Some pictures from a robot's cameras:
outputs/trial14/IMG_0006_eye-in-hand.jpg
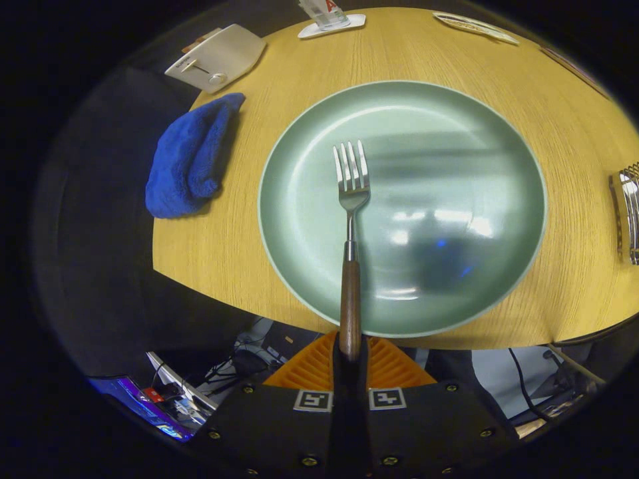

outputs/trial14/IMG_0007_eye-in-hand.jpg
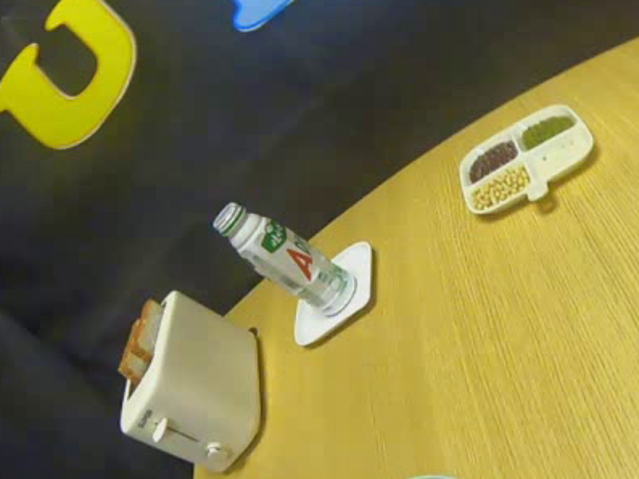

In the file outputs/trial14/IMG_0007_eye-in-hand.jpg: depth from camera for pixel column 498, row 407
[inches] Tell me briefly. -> It's 13.7 inches away.
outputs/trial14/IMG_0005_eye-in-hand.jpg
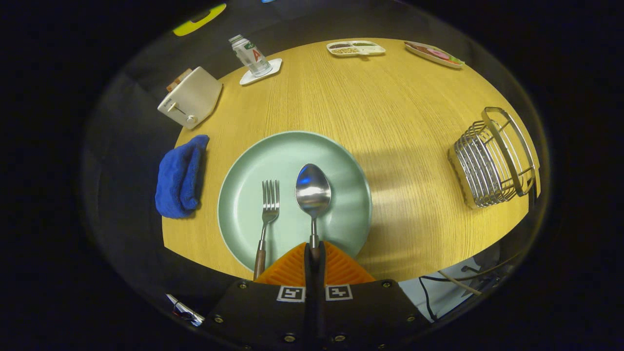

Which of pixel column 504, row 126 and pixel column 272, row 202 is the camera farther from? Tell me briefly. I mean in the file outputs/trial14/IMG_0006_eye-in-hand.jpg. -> Pixel column 272, row 202 is the farther one.
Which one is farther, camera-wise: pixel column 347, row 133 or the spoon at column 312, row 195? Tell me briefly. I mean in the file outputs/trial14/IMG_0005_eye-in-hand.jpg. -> Pixel column 347, row 133 sits farther back.
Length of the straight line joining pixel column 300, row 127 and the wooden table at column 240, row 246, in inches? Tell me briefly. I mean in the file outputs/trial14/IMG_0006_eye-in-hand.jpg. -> Straight line: 5.6 inches.
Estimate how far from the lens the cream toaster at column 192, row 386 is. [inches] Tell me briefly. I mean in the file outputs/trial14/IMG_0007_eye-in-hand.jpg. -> Around 22.9 inches.
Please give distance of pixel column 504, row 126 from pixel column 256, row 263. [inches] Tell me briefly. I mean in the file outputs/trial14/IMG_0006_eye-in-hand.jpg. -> Straight line: 9.5 inches.
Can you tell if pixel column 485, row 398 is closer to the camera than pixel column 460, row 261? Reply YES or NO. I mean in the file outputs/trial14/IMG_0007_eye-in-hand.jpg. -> YES
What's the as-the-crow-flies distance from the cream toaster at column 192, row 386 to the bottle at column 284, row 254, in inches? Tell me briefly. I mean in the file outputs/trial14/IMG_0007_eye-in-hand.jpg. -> About 7.6 inches.
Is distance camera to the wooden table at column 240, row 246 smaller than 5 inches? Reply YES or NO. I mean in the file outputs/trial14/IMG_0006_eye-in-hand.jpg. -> NO
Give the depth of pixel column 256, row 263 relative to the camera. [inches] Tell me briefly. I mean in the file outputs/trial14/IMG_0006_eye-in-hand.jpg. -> Roughly 8.1 inches.
